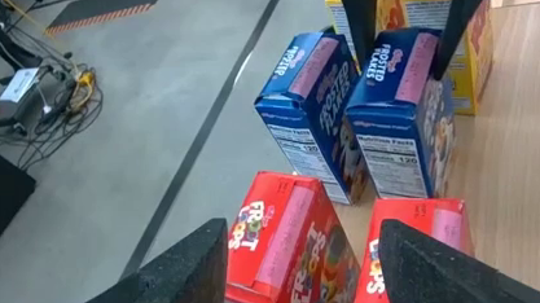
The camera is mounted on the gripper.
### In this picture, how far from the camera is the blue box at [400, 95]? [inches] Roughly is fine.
9in.

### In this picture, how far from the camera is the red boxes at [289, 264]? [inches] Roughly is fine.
8in.

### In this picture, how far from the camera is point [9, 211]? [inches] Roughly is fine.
85in.

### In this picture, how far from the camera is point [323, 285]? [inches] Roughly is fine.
9in.

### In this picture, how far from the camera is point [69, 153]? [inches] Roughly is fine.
93in.

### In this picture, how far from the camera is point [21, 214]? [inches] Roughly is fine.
85in.

